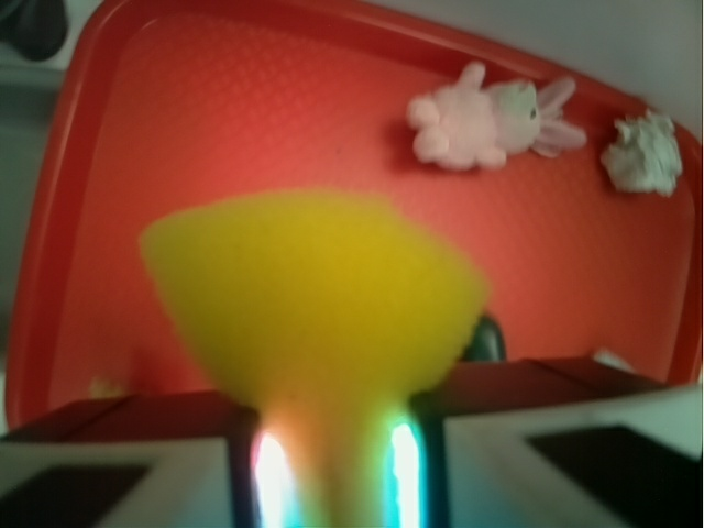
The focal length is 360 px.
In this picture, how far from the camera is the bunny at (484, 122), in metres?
0.162

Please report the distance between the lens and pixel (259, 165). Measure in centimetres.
18.1

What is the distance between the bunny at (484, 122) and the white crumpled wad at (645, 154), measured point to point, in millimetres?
93

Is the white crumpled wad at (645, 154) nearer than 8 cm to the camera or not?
no

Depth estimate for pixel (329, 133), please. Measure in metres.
0.183

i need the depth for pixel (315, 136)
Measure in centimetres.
18.3

